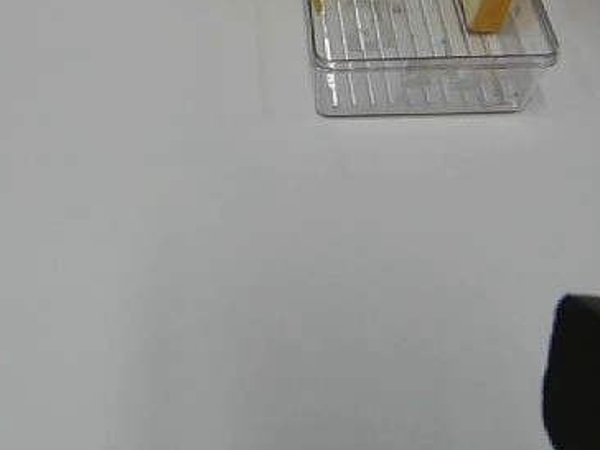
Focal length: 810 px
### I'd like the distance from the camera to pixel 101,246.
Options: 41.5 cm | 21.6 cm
41.5 cm

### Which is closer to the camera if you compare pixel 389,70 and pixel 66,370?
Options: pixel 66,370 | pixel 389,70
pixel 66,370

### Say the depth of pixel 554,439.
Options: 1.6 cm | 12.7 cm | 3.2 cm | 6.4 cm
12.7 cm

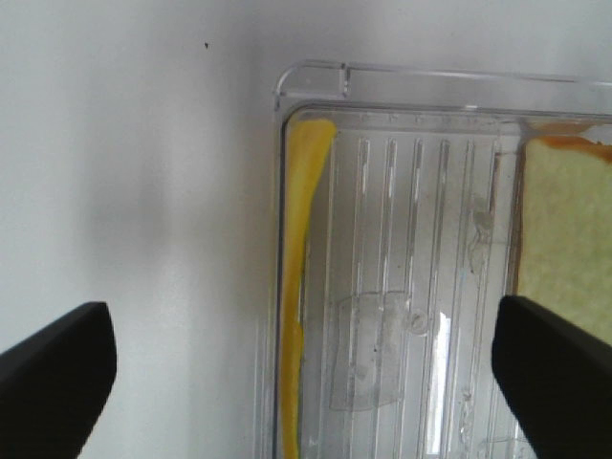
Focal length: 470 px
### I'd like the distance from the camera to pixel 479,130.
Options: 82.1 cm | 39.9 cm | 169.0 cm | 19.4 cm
19.4 cm

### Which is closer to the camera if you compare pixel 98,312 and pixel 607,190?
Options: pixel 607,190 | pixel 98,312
pixel 98,312

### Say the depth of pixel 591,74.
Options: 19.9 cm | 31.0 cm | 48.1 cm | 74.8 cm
19.9 cm

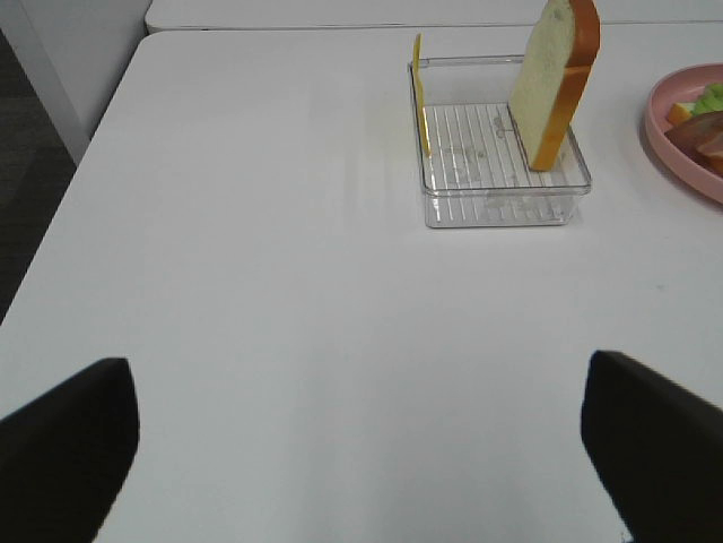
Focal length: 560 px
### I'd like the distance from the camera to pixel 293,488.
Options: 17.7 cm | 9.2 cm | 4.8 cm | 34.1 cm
34.1 cm

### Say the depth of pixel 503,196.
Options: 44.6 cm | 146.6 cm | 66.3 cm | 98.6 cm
44.6 cm

